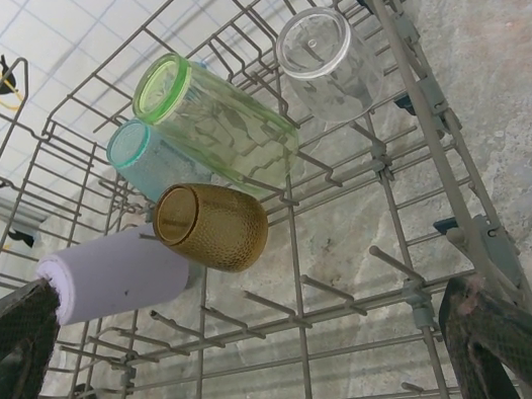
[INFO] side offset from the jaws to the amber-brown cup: Left 24 millimeters
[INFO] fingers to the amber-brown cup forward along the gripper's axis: 177 millimeters
